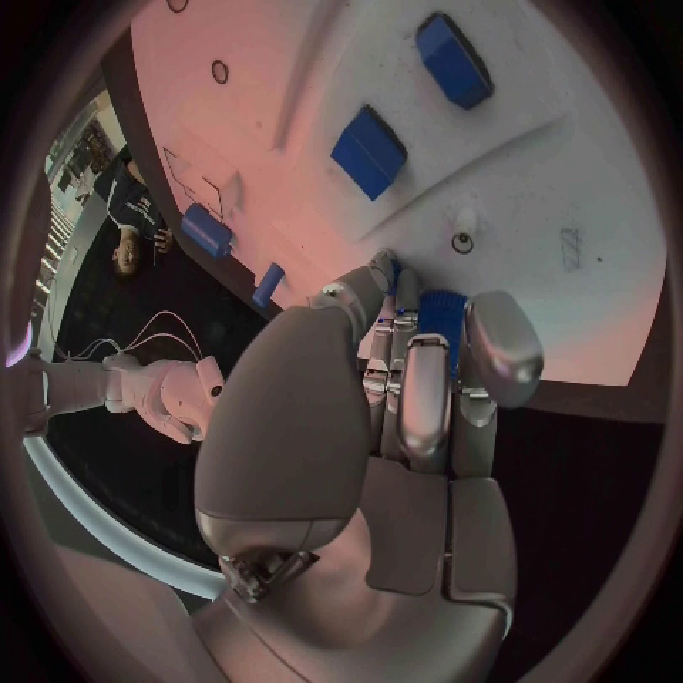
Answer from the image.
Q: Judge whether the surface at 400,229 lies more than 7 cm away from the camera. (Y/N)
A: Y
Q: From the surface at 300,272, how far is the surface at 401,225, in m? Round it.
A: 0.11 m
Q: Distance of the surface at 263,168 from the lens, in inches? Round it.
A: 4 in
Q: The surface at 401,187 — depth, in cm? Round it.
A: 7 cm
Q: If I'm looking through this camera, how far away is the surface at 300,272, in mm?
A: 176 mm
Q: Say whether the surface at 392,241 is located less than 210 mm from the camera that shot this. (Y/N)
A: Y
